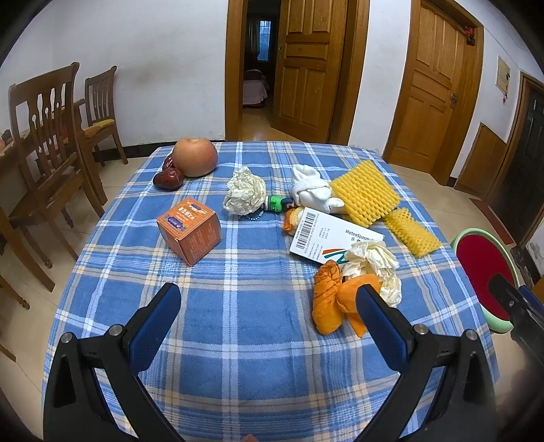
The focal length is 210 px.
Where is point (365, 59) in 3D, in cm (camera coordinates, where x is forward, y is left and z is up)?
(102.5, -68.7, 118.8)

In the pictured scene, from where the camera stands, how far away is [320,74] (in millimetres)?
1433

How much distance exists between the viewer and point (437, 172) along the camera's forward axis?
1733mm

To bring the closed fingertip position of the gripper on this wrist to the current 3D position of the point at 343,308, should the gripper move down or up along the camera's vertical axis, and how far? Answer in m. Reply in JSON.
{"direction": "down", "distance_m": 0.028}

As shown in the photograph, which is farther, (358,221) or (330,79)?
(330,79)

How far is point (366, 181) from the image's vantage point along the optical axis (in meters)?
0.25

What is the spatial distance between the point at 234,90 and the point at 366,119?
102.6cm

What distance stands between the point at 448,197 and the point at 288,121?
1855 mm

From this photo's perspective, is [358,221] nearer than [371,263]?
No

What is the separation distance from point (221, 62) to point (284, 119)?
3.478 feet

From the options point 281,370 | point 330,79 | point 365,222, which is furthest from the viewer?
point 330,79

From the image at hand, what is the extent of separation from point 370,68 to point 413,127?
0.83 meters

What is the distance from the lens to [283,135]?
81.69 inches

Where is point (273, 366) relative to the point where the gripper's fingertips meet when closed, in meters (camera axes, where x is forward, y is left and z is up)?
(0.007, -0.003, -0.077)

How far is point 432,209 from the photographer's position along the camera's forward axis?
1.32 meters

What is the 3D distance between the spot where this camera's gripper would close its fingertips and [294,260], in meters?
0.09

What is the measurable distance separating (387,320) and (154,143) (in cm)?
195.4

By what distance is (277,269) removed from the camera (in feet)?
0.69

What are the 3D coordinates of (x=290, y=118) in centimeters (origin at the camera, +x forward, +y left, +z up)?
(197.7, -21.6, 110.8)

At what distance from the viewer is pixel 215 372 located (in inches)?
5.13

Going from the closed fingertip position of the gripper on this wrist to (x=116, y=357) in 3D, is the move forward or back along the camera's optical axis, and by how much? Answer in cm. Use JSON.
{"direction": "back", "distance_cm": 8.5}

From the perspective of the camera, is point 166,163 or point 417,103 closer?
point 166,163

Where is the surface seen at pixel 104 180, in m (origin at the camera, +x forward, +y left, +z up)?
(1.342, 1.404, 0.381)

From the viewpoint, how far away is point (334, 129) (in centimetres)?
157.1

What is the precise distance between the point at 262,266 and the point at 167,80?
5.466 ft

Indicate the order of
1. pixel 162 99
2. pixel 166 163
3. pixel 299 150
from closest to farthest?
pixel 166 163 → pixel 299 150 → pixel 162 99

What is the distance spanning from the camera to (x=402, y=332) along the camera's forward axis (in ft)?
0.20
